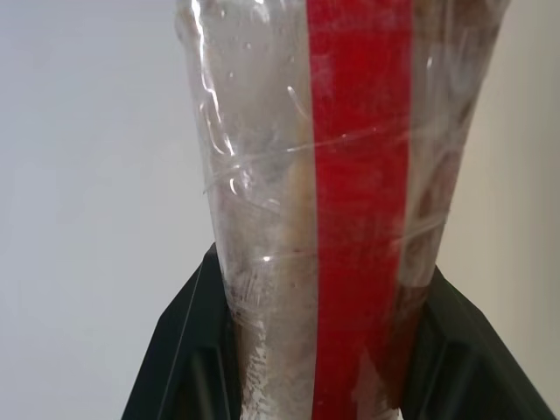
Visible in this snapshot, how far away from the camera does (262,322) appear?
2.47 inches

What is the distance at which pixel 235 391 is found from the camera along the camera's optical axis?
0.227ft

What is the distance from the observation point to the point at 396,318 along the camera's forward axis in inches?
2.46

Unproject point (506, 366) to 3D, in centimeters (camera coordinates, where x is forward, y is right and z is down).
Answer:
(6.0, 3.9, 2.7)

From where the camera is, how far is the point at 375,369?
65 mm

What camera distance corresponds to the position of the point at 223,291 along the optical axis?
6.5cm

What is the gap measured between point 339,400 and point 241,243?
3.6 cm

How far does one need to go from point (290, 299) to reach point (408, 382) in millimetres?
32

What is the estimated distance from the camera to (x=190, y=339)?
6.2cm

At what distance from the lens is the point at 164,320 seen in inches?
2.56

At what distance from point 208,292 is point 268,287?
0.013 metres

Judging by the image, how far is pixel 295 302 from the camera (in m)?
0.060

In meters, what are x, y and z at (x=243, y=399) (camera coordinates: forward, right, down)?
(0.072, -0.008, 0.039)

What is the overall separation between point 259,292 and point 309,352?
14 mm

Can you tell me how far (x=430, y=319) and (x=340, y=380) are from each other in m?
0.020

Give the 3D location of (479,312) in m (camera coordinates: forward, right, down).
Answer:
(0.068, 0.039, 0.020)

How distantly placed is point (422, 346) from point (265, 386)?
31mm

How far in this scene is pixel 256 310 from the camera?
2.46 inches
